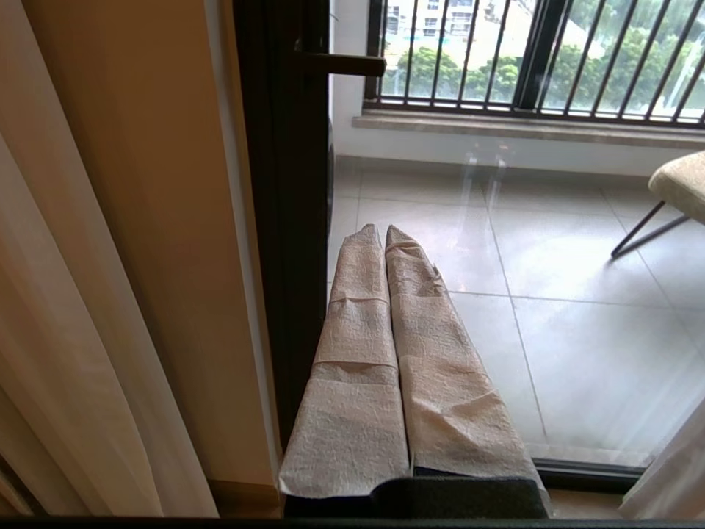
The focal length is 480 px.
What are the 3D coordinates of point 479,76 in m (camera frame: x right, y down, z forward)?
(0.526, -0.764, 2.005)

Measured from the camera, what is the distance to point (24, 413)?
722 mm

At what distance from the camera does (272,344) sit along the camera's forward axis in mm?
904

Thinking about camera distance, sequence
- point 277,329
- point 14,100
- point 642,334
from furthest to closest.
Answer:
point 642,334 > point 277,329 > point 14,100

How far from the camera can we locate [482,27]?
1.876 m

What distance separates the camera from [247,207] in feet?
2.232

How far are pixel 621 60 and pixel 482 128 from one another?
1.889 ft

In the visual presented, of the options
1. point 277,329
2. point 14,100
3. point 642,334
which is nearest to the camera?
point 14,100

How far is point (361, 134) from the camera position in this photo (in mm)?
2063

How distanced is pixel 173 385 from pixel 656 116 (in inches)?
84.70

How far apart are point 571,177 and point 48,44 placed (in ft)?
6.712

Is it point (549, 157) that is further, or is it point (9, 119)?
point (549, 157)

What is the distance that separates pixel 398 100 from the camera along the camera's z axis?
82.88 inches

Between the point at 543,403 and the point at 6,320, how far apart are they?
1.298 meters

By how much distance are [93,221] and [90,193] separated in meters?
0.033

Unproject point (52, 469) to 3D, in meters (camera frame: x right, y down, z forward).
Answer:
(-0.510, 0.349, 0.804)

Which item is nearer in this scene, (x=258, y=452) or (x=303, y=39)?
(x=303, y=39)

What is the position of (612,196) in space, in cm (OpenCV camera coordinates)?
(109.3, -28.0, 204.2)

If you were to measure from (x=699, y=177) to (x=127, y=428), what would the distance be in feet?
5.733

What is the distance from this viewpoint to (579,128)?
199.7 centimetres

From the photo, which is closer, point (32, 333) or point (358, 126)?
point (32, 333)

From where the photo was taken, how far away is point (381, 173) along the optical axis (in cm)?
208.9

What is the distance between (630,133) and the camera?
1985 mm
